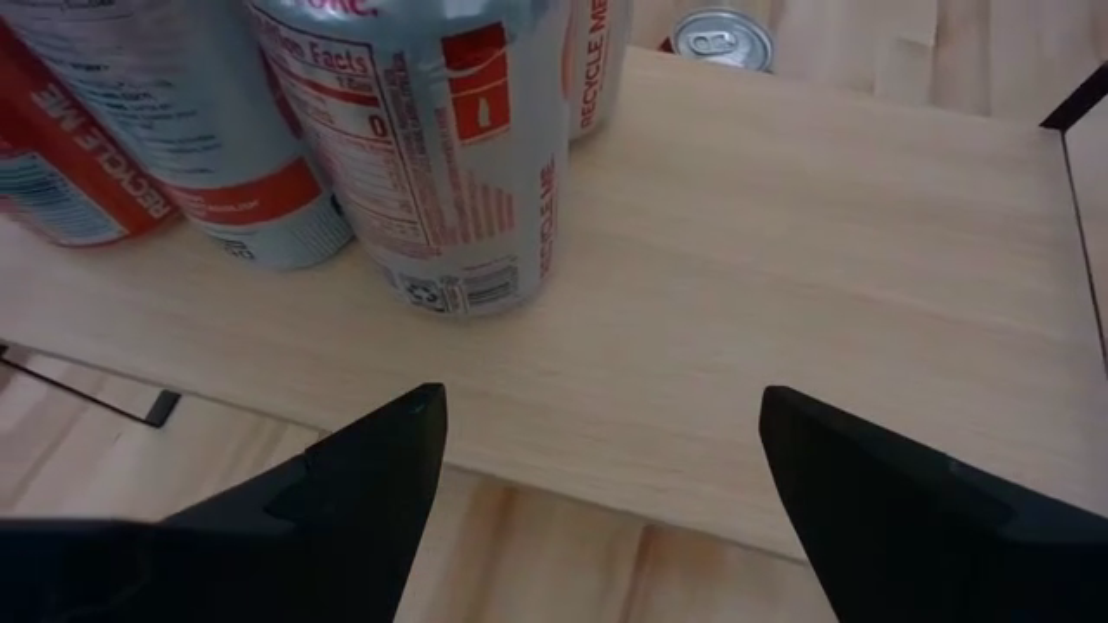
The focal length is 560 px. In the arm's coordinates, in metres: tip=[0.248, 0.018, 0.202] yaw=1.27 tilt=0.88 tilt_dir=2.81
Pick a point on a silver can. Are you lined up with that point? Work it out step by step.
Silver can: at (721, 37)
Spot straight below the gripper: (583, 492)
Offset right in the image ≈ 0.078 m
Offset up in the image ≈ 0.236 m
Image right, in the arm's axes = (cos(yaw), sin(yaw)) = (cos(1.27), sin(1.27)) = (0.296, 0.955)
Image up, in the arm's axes = (-sin(yaw), cos(yaw)) = (-0.955, 0.296)
Move = offset right × image right + offset up × image up = 0.078 × (0.296, 0.955) + 0.236 × (-0.955, 0.296) = (-0.202, 0.144) m
Target = tip + move = (0.248, 0.018) + (-0.202, 0.144) = (0.046, 0.162) m
Distance to move = √((-0.202)² + 0.144²) = 0.248 m
Lined up (within 0.02 m)? 0.248 ≥ 0.02, so no
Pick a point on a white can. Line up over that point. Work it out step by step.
White can: at (591, 104)
Spot straight below the gripper: (583, 492)
Offset right in the image ≈ 0.003 m
Offset up in the image ≈ 0.130 m
Image right, in the arm's axes = (cos(yaw), sin(yaw)) = (cos(1.27), sin(1.27)) = (0.296, 0.955)
Image up, in the arm's axes = (-sin(yaw), cos(yaw)) = (-0.955, 0.296)
Move = offset right × image right + offset up × image up = 0.003 × (0.296, 0.955) + 0.130 × (-0.955, 0.296) = (-0.123, 0.041) m
Target = tip + move = (0.248, 0.018) + (-0.123, 0.041) = (0.125, 0.059) m
Distance to move = √((-0.123)² + 0.041²) = 0.130 m
Already lined up (within 0.02 m)? 0.130 ≥ 0.02, so no
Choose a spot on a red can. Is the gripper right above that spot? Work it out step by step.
Red can: at (82, 198)
Spot straight below the gripper: (583, 492)
Offset right in the image ≈ -0.152 m
Offset up in the image ≈ 0.076 m
Image right, in the arm's axes = (cos(yaw), sin(yaw)) = (cos(1.27), sin(1.27)) = (0.296, 0.955)
Image up, in the arm's axes = (-sin(yaw), cos(yaw)) = (-0.955, 0.296)
Move = offset right × image right + offset up × image up = -0.152 × (0.296, 0.955) + 0.076 × (-0.955, 0.296) = (-0.118, -0.123) m
Target = tip + move = (0.248, 0.018) + (-0.118, -0.123) = (0.130, -0.105) m
Distance to move = √((-0.118)² + (-0.123)²) = 0.170 m
Lined up (within 0.02 m)? 0.170 ≥ 0.02, so no
